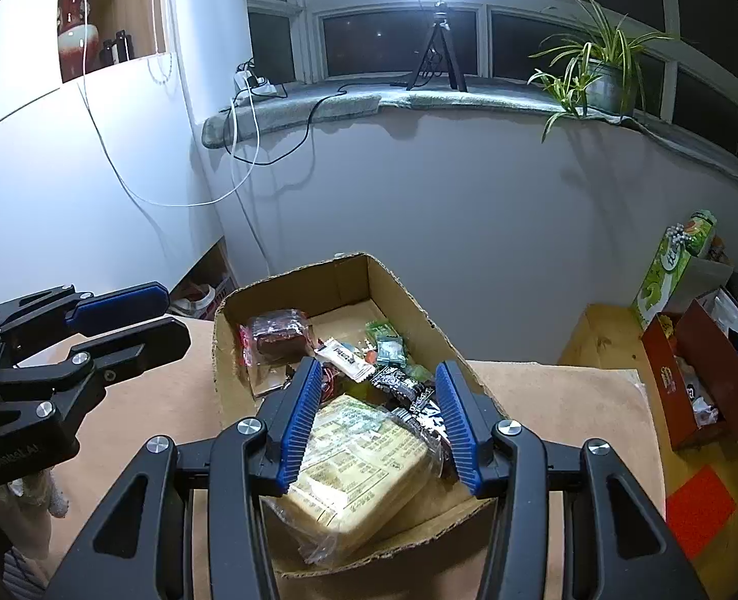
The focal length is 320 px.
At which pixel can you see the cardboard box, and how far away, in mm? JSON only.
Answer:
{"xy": [427, 321], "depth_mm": 252}

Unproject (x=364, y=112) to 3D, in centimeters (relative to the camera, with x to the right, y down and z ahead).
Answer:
(-0.9, -33.9, 50.1)

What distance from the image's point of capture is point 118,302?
0.120 metres

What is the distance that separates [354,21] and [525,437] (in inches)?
57.06

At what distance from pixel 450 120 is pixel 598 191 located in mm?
328

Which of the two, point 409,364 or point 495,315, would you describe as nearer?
point 409,364

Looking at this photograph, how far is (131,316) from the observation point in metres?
0.127

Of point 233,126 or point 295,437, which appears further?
point 233,126

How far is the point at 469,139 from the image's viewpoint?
49.3 cm

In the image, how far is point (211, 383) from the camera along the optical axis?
0.291 meters

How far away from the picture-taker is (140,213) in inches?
20.02

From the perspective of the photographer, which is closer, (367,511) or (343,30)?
(367,511)

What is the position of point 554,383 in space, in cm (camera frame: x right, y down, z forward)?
(17.4, 8.1, 25.3)

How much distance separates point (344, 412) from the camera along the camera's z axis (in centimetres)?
21.0

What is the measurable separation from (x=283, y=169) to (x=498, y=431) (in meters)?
0.674

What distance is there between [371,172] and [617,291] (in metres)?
0.654

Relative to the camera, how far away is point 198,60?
1.672ft

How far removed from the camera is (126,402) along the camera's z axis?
26.8 centimetres
